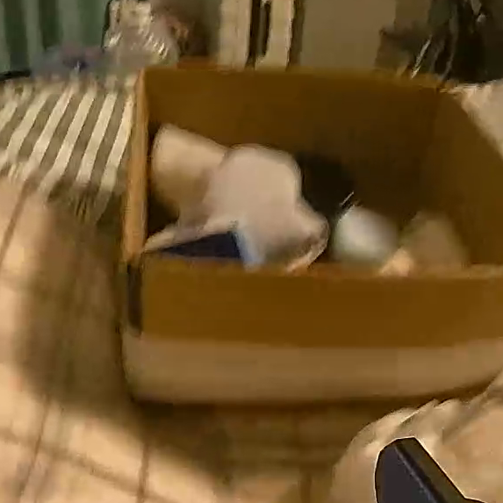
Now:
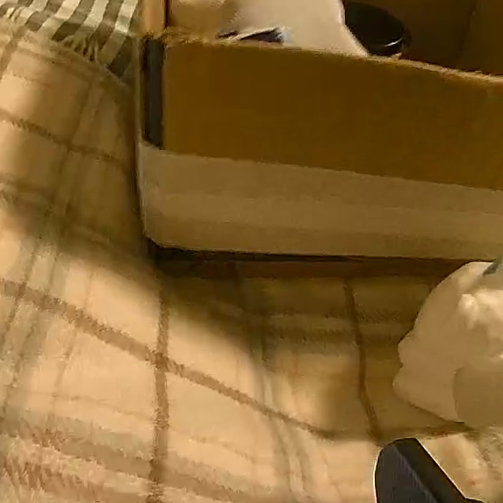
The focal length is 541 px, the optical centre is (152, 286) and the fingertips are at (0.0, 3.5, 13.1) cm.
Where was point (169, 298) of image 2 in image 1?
[149, 439]
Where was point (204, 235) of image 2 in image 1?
[176, 392]
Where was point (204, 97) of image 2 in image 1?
[173, 306]
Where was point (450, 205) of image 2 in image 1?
[378, 363]
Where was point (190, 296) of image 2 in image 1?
[165, 437]
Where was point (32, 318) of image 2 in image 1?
[47, 465]
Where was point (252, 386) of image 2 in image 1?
out of view
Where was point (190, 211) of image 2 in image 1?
[164, 376]
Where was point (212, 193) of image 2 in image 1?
[181, 366]
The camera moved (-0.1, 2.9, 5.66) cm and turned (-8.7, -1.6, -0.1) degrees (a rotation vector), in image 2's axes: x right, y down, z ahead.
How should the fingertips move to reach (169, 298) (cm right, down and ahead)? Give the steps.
Match in image 1: (149, 439)
Lens distortion: too large to triangulate
Estimated depth ≈ 19.6 cm
Right of the camera = (x − centre x) × depth / focal length = (169 − 152) × 19.6 / 541 = 0.6 cm
Down from the camera = (y − centre y) × depth / focal length = (298 − 286) × 19.6 / 541 = 0.4 cm
From the fingertips = (right, down, depth) − fingertips = (0.6, 0.4, 19.6) − (0.0, 3.5, 13.1) = (0.6, -3.1, 6.5) cm
Would closing now pinch that exact spot? no
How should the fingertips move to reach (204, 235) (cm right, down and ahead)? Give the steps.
Match in image 1: (176, 392)
Lens distortion: small
With the camera's turn undone = (176, 392) rotated by (8.7, 1.6, 0.1) degrees = (191, 309)
Shift in y = 309 − 235 = 74 px
Pixels from centre = 309 − 286 = 23 px
Depth = (focal length × move down − pixels from centre × move ahead) / shift = (541 × 2.9 − 23 × 5.66) / 74 = (1568.9 − 130.18) / 74 = 1438.72 / 74 = 19.4 cm
Right of the camera = (x − centre x) × depth / focal length = (204 − 152) × 19.4 / 541 = 1.9 cm
Down from the camera = (y − centre y) × depth / focal length = (235 − 286) × 19.4 / 541 = -1.8 cm
From the fingertips = (right, down, depth) − fingertips = (1.9, -1.8, 19.4) − (0.0, 3.5, 13.1) = (1.9, -5.3, 6.3) cm
Would closing now pinch that exact spot? no
